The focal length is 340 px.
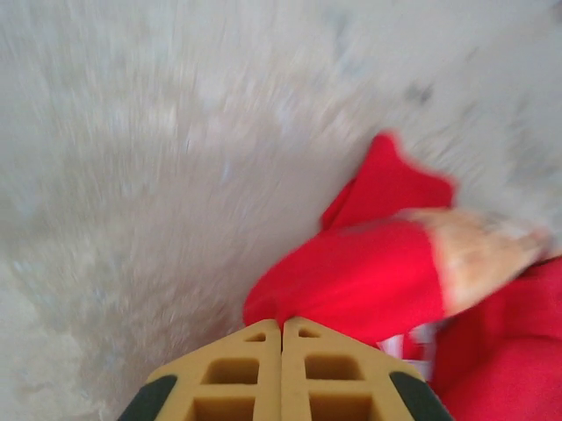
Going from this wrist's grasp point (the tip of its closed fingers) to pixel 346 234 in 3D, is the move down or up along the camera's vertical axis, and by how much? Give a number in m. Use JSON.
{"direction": "up", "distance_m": 0.024}

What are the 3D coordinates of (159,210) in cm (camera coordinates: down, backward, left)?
(0.1, -17.7, 6.1)

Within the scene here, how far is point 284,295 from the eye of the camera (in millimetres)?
99

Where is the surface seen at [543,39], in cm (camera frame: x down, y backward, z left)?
(-19.9, -40.1, -31.4)

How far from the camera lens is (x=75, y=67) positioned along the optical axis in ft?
0.549

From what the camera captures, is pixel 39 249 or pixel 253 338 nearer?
pixel 253 338

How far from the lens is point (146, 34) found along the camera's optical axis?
0.186 meters

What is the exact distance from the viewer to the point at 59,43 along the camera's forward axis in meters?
0.166

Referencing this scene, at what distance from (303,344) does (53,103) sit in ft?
0.534

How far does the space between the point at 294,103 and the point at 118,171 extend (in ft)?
0.386

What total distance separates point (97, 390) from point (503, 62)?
0.443 metres

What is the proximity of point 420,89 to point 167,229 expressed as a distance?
235 millimetres

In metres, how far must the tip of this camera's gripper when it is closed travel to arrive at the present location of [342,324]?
0.021

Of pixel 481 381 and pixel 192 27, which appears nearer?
pixel 481 381

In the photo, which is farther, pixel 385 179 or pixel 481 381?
pixel 385 179

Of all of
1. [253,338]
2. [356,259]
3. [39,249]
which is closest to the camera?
[253,338]

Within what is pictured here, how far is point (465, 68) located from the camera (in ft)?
1.052

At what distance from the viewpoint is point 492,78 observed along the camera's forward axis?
33.9 centimetres

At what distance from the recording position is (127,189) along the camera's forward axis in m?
0.171

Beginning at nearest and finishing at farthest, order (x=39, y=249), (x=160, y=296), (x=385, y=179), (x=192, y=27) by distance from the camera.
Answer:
(x=39, y=249)
(x=160, y=296)
(x=192, y=27)
(x=385, y=179)

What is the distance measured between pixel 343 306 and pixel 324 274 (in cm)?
1.1

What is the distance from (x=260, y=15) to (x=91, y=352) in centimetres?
21.6

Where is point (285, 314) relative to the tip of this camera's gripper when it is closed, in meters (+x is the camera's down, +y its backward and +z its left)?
(-0.006, 0.003, -0.001)

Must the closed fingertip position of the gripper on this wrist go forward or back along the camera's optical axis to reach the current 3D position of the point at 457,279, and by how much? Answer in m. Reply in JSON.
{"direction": "forward", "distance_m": 0.048}

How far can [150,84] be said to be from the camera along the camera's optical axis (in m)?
0.183

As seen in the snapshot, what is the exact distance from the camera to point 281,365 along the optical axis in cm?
6.7

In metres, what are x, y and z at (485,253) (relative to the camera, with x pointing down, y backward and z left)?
(0.021, -0.161, -0.099)
